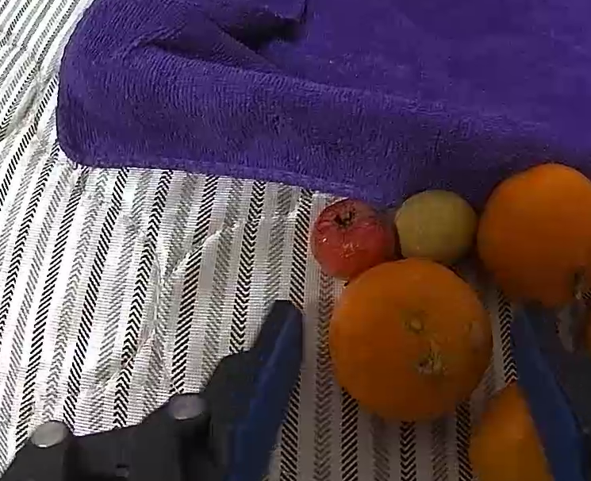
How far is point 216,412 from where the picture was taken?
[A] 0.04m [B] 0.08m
B
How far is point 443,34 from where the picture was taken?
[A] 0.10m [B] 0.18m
B
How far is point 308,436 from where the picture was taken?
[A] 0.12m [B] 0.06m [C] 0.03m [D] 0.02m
A
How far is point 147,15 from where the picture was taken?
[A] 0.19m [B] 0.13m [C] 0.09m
B
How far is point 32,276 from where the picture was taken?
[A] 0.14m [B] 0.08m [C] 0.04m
A
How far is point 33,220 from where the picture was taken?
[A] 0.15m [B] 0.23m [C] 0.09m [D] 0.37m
A
